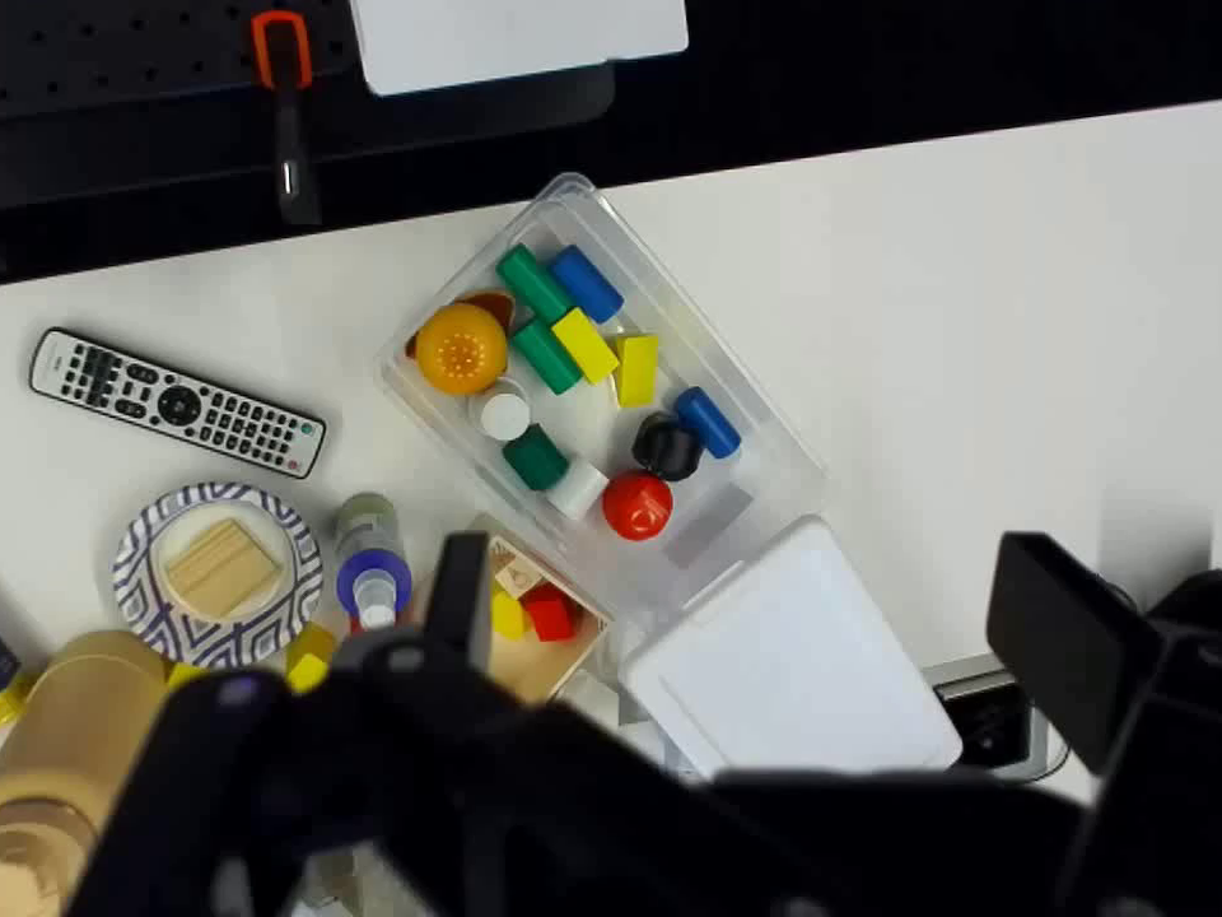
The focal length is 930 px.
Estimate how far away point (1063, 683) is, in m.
0.14
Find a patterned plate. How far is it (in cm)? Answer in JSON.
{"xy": [214, 645], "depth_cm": 75.1}
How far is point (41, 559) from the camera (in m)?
0.71
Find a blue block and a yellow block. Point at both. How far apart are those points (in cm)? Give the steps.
Blue block: pixel (570, 265), depth: about 71.7 cm
Yellow block: pixel (575, 333), depth: about 71.6 cm
Offset across the image: about 5.2 cm
Depth offset = 71.7 - 71.6 = 0.1 cm
Total distance = sqrt(offset across the image^2 + depth offset^2) = sqrt(5.2^2 + 0.1^2) = 5.2 cm
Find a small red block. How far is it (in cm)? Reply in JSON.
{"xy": [547, 606], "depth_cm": 79.2}
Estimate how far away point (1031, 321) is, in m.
0.85
